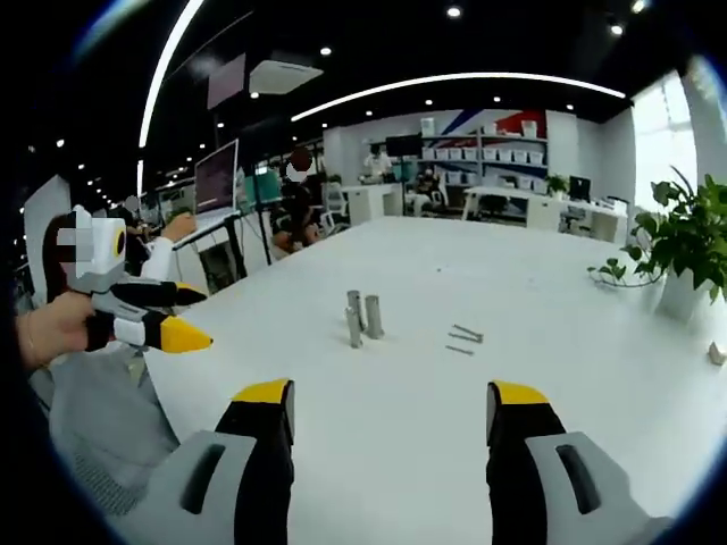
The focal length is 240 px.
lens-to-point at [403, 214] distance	410 centimetres
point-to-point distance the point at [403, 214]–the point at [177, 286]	410 centimetres
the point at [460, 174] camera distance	480 centimetres
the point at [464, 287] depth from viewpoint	48 centimetres
